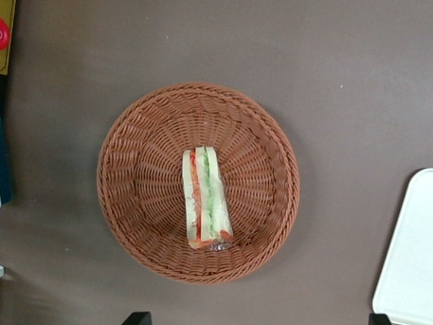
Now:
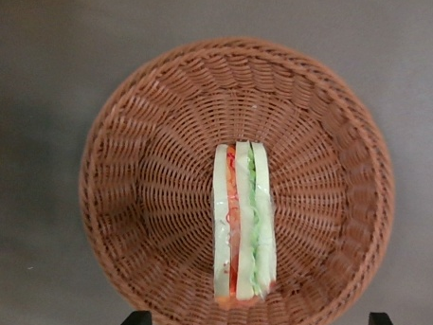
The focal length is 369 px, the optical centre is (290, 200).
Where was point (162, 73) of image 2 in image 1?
[142, 109]
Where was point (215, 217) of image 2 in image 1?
[185, 195]
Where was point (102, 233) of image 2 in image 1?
[115, 216]
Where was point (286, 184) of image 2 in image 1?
[232, 171]
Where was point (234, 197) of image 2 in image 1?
[196, 182]
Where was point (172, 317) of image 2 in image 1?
[167, 267]
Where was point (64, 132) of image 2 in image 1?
[81, 153]
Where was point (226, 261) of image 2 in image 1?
[193, 220]
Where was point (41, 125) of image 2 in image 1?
[65, 150]
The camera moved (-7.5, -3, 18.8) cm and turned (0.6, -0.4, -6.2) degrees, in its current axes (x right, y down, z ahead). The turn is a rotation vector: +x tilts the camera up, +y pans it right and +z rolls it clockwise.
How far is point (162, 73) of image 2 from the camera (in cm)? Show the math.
Same point in image 1: (142, 109)
Lens distortion: small
With the camera's turn undone = (142, 109) rotated by (-0.6, 0.4, 6.2) degrees = (156, 98)
Disparity in y = 98 - 73 = 25 px
Pixels from centre = 98 - 200 = -102 px
Depth = (focal length * move down - pixels from centre * move ahead) / disparity = (369 * (-3) - (-102) * 18.8) / 25 = (-1107 - (-1917.6)) / 25 = 810.6 / 25 = 32.4 cm
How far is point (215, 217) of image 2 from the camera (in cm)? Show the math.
Same point in image 1: (185, 195)
Lens distortion: small
With the camera's turn undone = (185, 195) rotated by (-0.6, 0.4, 6.2) degrees = (189, 188)
Disparity in y = 188 - 217 = -29 px
Pixels from centre = 188 - 200 = -12 px
Depth = (focal length * move down - pixels from centre * move ahead) / disparity = (369 * (-3) - (-12) * 18.8) / (-29) = (-1107 - (-225.6)) / (-29) = -881.4 / (-29) = 30.4 cm
